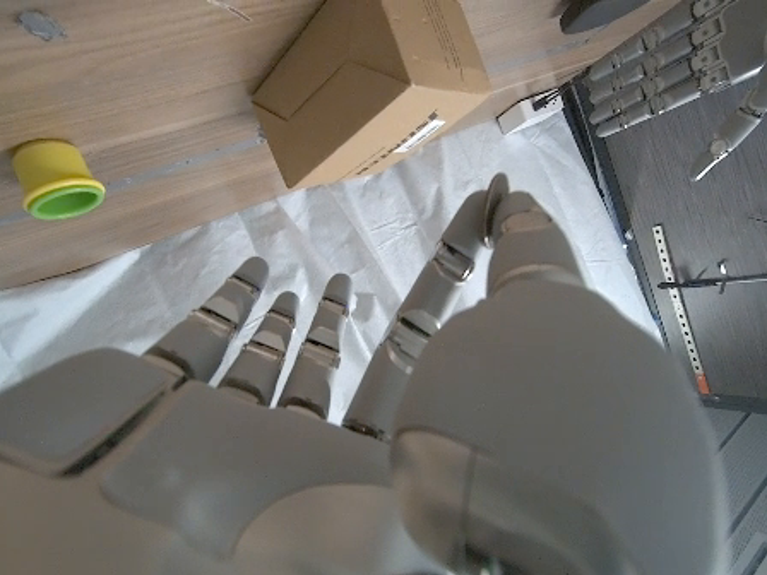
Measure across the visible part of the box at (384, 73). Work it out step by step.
Actual span ≈ 19.5 cm
Edges: (261, 121), (473, 39)
Span in the image = √((473 − 261)² + (121 − 39)²) = 227 px
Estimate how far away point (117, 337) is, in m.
0.596
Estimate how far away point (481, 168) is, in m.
0.905
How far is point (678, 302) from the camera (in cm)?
191.7
